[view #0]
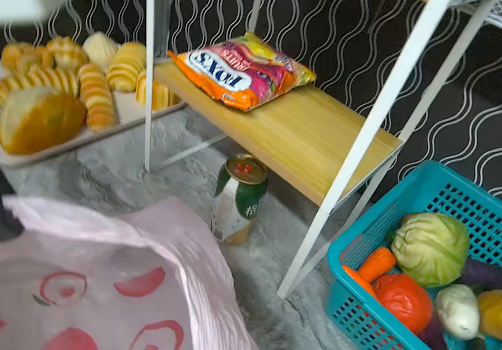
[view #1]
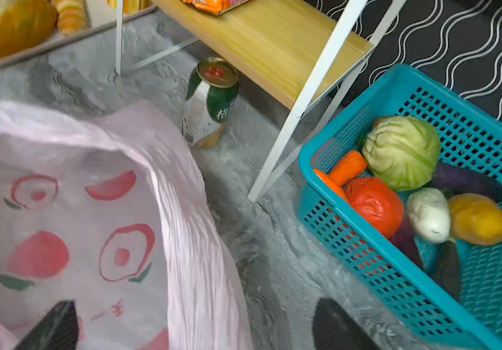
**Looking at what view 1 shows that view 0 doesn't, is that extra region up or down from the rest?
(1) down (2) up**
(1) down

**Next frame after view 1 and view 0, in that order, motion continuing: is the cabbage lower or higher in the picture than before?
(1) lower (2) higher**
(1) lower

